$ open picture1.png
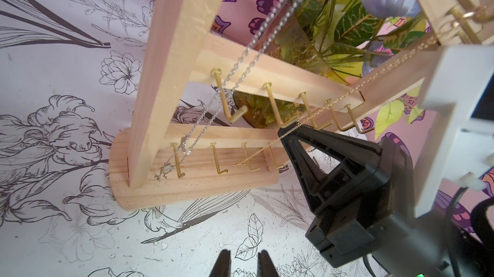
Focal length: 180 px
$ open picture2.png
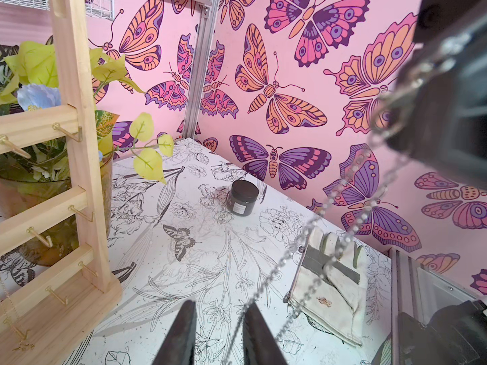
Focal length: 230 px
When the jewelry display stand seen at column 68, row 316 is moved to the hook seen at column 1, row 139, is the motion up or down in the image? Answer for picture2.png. up
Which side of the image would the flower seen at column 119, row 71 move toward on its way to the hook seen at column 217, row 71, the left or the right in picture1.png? right
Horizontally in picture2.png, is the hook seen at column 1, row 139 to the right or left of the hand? left
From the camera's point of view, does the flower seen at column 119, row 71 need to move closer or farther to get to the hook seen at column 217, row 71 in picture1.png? closer
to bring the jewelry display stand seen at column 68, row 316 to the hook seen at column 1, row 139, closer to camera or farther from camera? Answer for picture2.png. closer
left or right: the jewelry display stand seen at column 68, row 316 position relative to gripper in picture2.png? left
